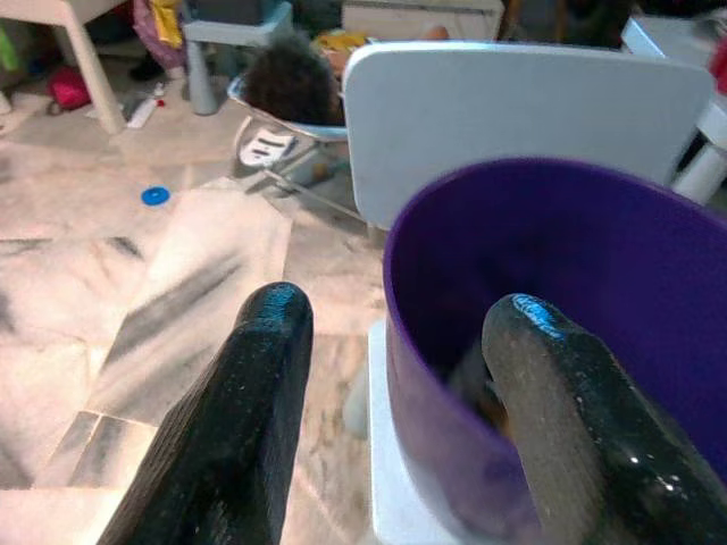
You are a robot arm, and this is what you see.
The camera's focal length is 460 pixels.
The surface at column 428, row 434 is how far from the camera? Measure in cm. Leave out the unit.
28
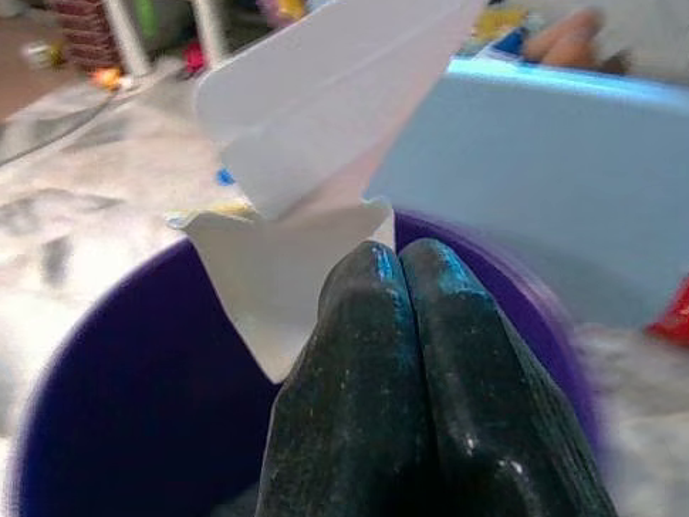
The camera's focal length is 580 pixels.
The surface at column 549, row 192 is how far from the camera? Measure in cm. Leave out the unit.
42
